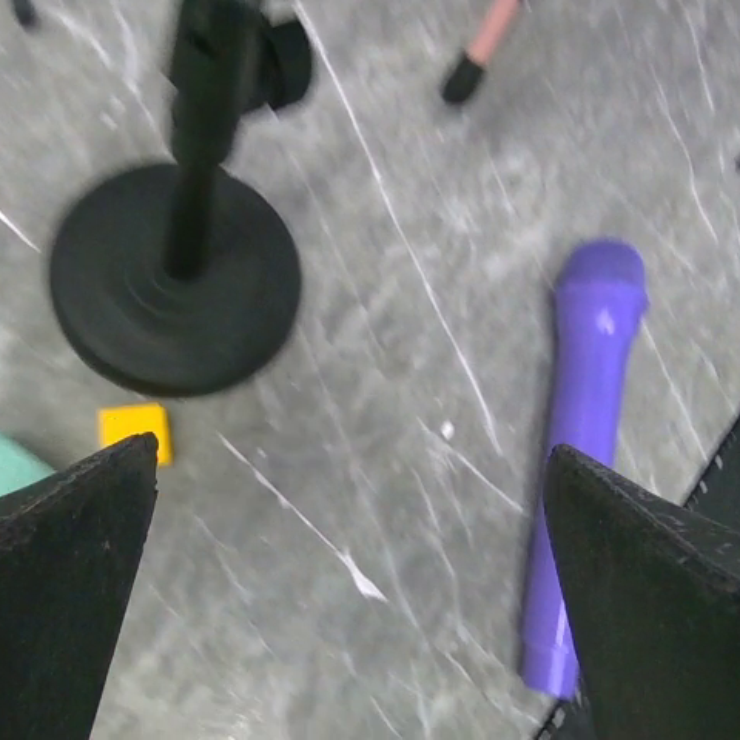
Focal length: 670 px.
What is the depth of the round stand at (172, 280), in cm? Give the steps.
True size ≈ 11.1 cm
Endpoints: (50, 259), (297, 303)
Size in the image = √((297 − 50)² + (303 − 259)²) = 251 px
Distance from the camera = focal length × true size ÷ size in the image = 670 × 11.1 ÷ 251 = 29.6 cm
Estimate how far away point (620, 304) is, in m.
0.35
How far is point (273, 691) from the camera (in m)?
0.29
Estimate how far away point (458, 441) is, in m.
0.35
